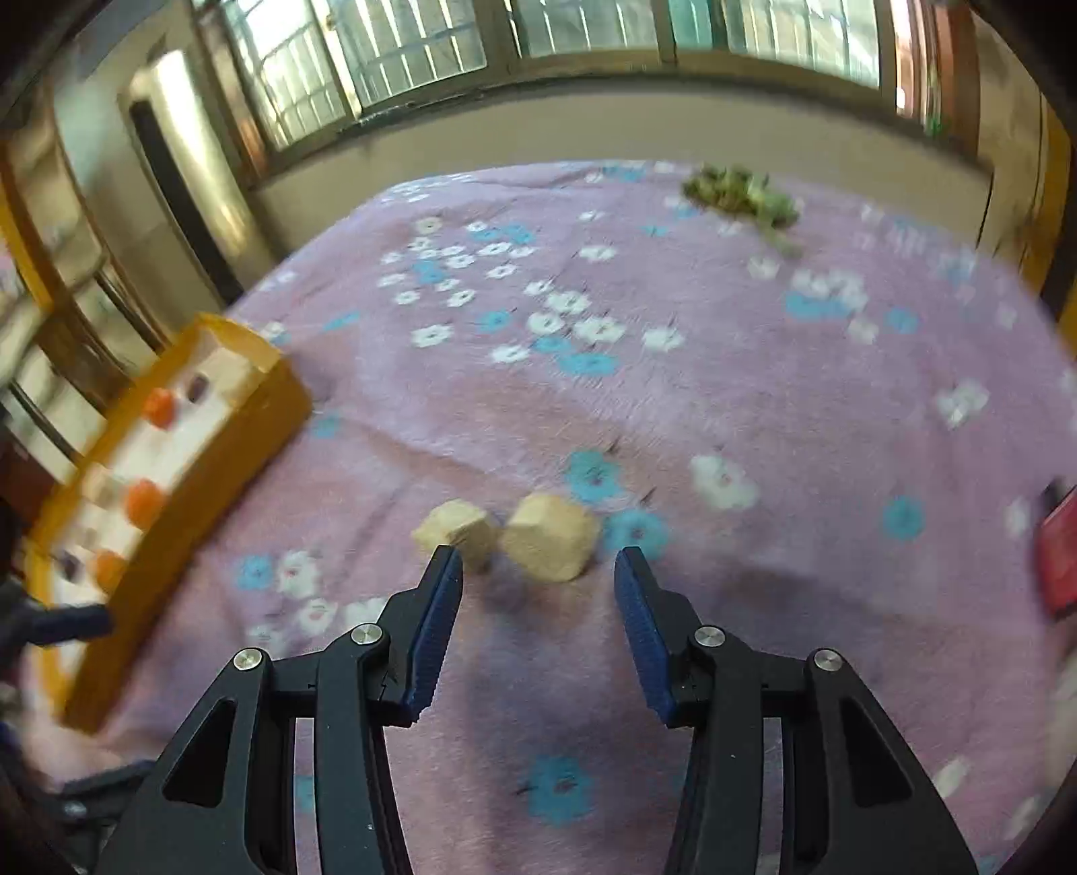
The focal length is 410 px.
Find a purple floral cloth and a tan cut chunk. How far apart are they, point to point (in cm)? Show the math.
Purple floral cloth: pixel (828, 441), depth ≈ 14.4 cm
Tan cut chunk: pixel (551, 536), depth ≈ 12.7 cm
Offset in the image plane ≈ 12.3 cm
Depth offset = 14.4 - 12.7 = 1.7 cm
Distance = √(offset in the image plane² + depth offset²) = √(12.3² + 1.7²) = 12.4 cm
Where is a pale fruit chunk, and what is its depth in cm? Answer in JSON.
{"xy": [229, 371], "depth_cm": 27.6}
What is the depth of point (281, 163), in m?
1.281
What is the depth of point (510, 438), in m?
0.173
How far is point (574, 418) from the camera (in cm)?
17.5
